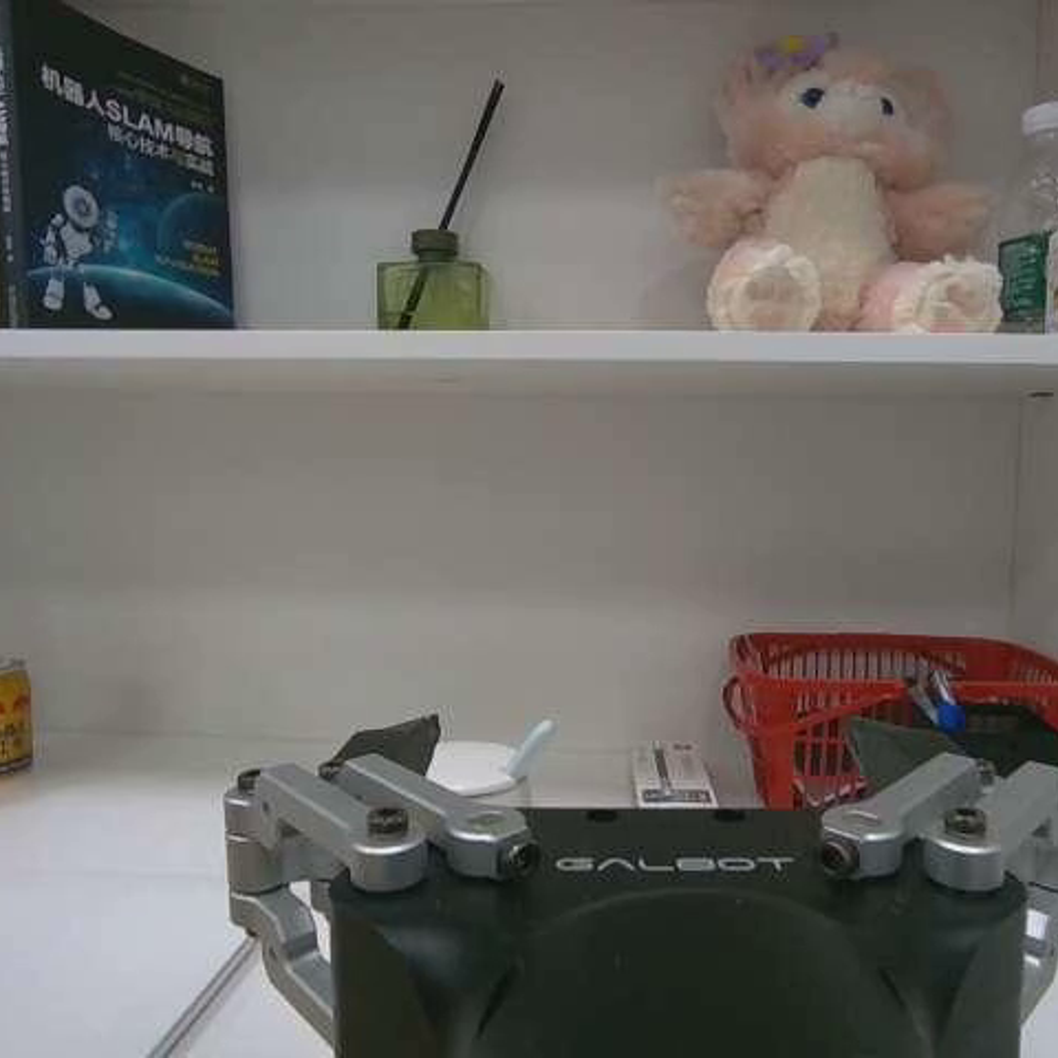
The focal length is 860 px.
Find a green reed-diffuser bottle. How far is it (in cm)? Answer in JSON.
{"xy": [439, 292], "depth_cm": 71.9}
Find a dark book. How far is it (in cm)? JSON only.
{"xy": [106, 126], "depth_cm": 65.0}
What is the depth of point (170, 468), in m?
0.78
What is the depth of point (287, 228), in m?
0.76
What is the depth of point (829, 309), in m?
0.61
